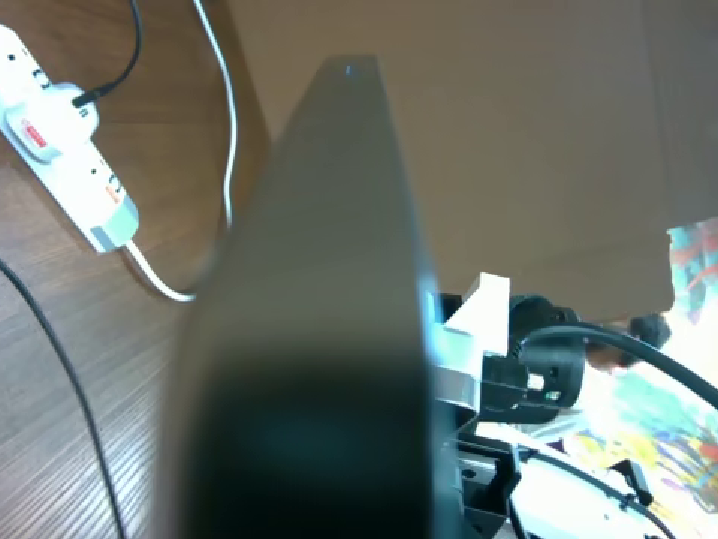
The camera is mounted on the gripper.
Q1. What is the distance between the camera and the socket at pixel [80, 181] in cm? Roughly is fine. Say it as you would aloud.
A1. forty-four centimetres

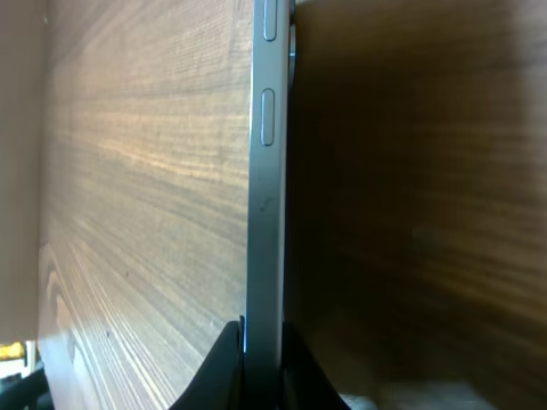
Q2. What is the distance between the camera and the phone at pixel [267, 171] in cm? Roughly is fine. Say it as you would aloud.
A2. seven centimetres

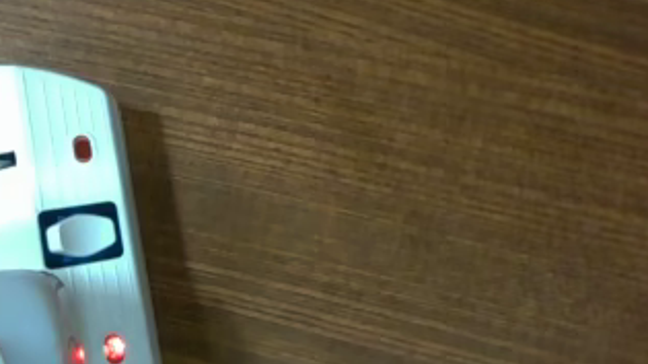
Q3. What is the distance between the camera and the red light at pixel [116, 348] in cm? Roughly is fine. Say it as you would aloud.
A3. seventeen centimetres

